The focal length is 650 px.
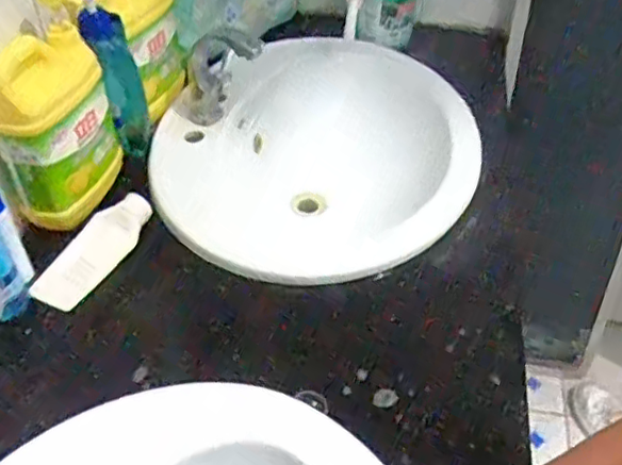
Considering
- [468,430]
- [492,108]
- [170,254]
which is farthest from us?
[492,108]

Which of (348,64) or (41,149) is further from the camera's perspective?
(348,64)

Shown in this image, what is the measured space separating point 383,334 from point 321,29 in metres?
0.722

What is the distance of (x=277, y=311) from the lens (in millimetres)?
727

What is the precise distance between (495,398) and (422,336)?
0.101 metres

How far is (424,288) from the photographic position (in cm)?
74.6

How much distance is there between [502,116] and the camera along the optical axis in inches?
49.89

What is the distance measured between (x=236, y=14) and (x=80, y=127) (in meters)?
0.408

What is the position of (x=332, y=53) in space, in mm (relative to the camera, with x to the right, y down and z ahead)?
(37, -302, 1086)

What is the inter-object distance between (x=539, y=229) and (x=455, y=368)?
856 mm

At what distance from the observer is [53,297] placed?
0.726 metres

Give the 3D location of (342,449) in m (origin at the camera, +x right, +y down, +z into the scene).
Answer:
(0.029, 0.196, 0.593)

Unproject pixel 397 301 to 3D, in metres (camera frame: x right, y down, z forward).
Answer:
(0.097, 0.077, 0.719)

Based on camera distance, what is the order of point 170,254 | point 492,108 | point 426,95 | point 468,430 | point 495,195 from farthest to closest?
point 495,195
point 492,108
point 426,95
point 170,254
point 468,430

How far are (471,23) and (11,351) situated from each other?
0.922m

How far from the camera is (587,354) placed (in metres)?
1.576

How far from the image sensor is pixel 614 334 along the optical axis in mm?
1567

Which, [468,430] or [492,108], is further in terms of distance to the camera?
[492,108]

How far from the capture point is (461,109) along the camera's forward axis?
42.36 inches

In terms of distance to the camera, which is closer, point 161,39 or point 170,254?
point 170,254

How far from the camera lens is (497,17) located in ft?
3.695

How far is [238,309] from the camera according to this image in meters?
0.743

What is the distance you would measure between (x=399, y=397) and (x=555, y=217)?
0.890m
